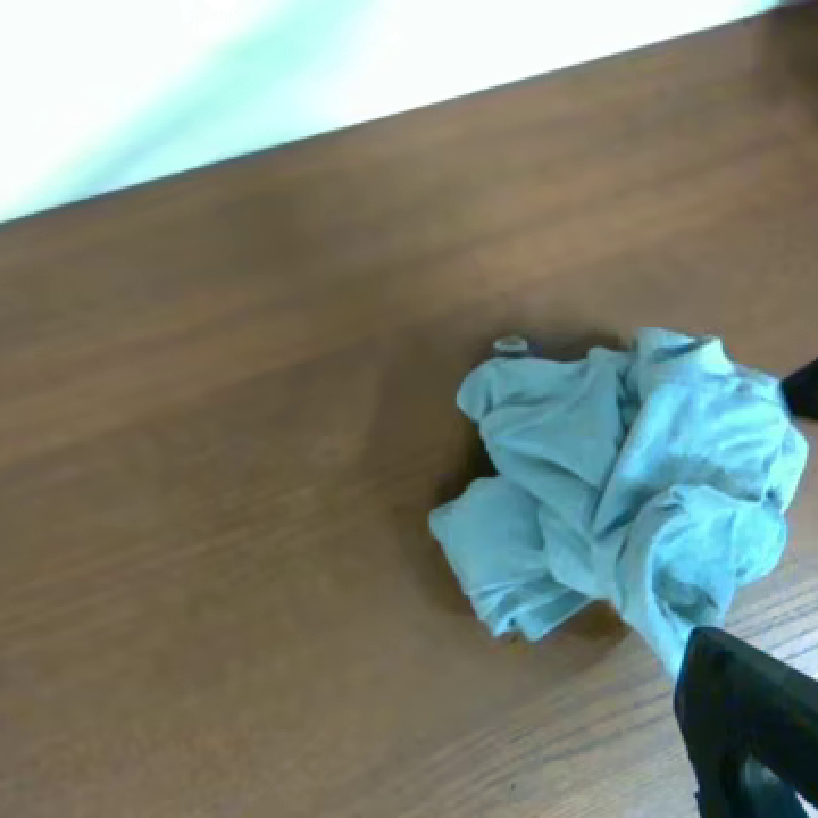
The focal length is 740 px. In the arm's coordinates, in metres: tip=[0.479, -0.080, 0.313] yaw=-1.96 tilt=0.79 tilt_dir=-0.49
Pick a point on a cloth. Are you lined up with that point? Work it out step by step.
Cloth: at (646, 444)
Going straight down, the gripper lands at: (265, 662)
Offset right in the picture ~ 0.174 m
Offset up in the picture ~ 0.098 m
Picture right, in the arm's axes = (cos(yaw), sin(yaw)) = (cos(-1.96), sin(-1.96)) = (-0.379, -0.925)
Picture up, in the arm's axes = (-sin(yaw), cos(yaw)) = (0.925, -0.379)
Move = offset right * picture right + offset up * picture up = 0.174 * (-0.379, -0.925) + 0.098 * (0.925, -0.379) = (0.025, -0.198) m
Target = tip + move = (0.479, -0.080) + (0.025, -0.198) = (0.504, -0.278) m
Distance to move = sqrt(0.025**2 + (-0.198)**2) = 0.200 m
Lined up (within 0.02 m)? 0.200 >= 0.02, so no
